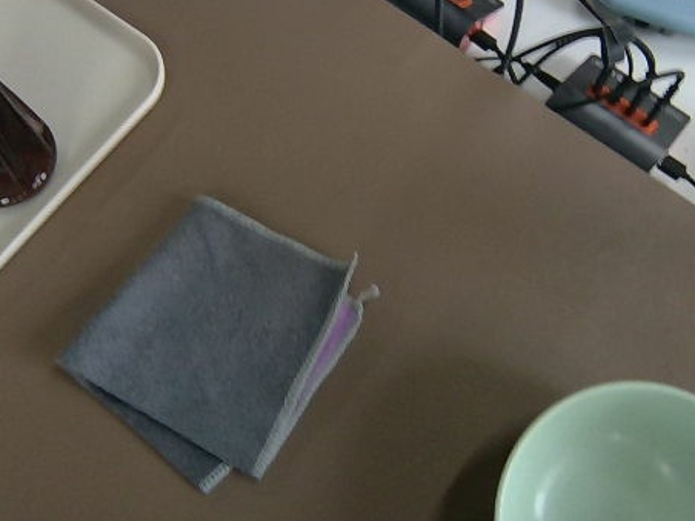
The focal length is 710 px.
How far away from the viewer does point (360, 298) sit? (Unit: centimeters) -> 42.0
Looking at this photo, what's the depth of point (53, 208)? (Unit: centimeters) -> 44.6
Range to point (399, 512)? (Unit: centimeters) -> 38.4
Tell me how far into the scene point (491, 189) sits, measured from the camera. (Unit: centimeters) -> 44.1
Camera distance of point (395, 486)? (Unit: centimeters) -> 38.8
